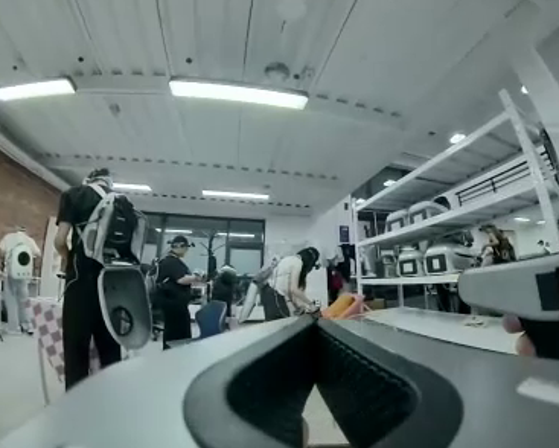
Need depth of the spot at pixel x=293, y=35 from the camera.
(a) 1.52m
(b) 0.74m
(a)
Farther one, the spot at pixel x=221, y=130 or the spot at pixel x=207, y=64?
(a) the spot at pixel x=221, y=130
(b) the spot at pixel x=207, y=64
(a)
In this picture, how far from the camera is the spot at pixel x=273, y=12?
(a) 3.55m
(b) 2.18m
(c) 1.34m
(c)
